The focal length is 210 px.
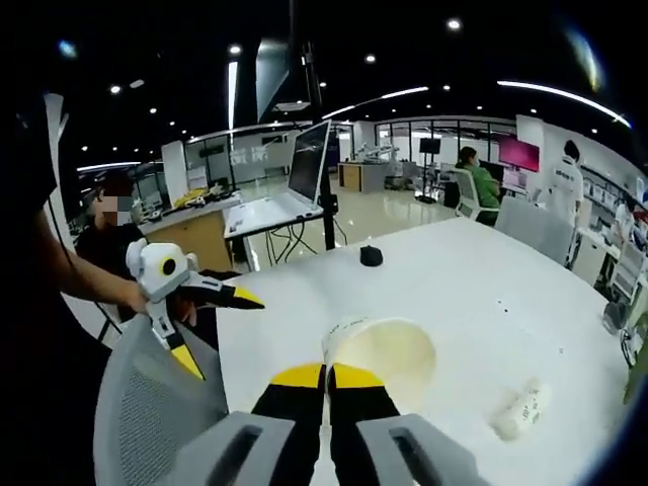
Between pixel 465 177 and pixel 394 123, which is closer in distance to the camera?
pixel 465 177

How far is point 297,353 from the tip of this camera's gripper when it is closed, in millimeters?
254

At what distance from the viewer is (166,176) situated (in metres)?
4.503

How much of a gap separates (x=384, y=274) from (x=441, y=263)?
20.4 cm

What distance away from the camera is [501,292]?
0.431m

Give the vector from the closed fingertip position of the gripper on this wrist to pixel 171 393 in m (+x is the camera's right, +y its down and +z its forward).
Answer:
(-0.225, 0.128, 0.068)

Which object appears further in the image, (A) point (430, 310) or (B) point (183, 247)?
(B) point (183, 247)

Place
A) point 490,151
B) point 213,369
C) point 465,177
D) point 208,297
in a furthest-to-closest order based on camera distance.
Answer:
point 490,151, point 465,177, point 213,369, point 208,297

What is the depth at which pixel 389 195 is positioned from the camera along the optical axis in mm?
4557

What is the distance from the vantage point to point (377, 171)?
464.2 centimetres

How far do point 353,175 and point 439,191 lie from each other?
2.083 meters

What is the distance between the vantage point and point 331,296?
0.489 metres

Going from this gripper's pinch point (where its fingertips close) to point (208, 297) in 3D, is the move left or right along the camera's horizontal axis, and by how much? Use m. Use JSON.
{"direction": "left", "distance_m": 0.185}

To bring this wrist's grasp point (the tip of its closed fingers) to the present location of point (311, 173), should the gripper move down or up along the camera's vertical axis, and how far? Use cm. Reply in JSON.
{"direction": "up", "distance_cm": 30.2}

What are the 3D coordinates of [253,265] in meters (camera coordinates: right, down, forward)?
(-0.712, 0.043, 2.042)

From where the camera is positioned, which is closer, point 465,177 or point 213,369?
point 213,369

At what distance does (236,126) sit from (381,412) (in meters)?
6.831

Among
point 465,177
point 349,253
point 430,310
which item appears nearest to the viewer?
point 430,310

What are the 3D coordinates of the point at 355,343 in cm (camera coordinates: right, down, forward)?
(1.6, 4.4, 10.8)

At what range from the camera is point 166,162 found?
14.248ft

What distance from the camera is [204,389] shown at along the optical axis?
0.856 feet

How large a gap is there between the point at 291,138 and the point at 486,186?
17.425ft

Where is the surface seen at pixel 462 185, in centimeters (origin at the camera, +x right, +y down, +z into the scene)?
(134.7, -74.6, 168.8)

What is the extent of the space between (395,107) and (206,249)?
571.5cm

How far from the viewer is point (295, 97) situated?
390.9 cm

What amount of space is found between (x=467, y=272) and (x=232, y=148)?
20.536 ft

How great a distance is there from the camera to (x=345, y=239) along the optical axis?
101.59 inches
